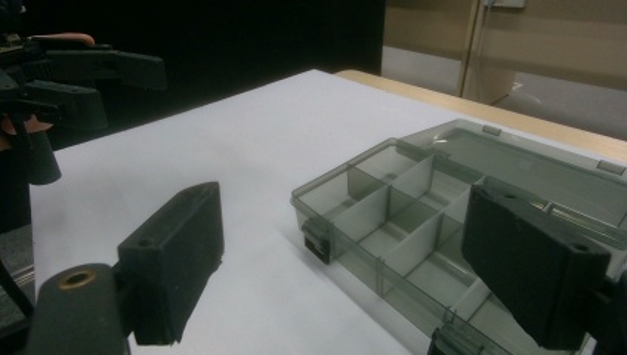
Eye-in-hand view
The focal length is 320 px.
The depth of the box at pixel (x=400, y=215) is 27 cm.
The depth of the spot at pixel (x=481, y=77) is 177 cm.
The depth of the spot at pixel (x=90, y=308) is 5 cm.
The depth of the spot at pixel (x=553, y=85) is 213 cm.
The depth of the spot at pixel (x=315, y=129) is 45 cm.
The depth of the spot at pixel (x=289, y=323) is 22 cm.
